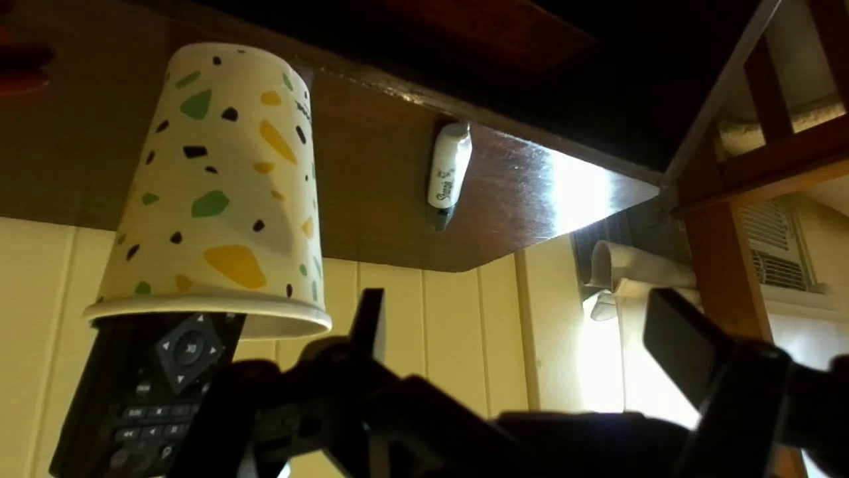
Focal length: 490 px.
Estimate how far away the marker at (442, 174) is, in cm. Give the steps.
Actual size ≈ 2.0 cm
Edges: (430, 172), (463, 178)
Size in pixels = √((463 - 430)² + (178 - 172)²) = 34 px
Depth = focal length × actual size / size in pixels = 490 × 2.0 / 34 = 28.8 cm
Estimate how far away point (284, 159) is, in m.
0.190
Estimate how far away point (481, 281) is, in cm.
60.3
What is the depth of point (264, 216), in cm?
17.4
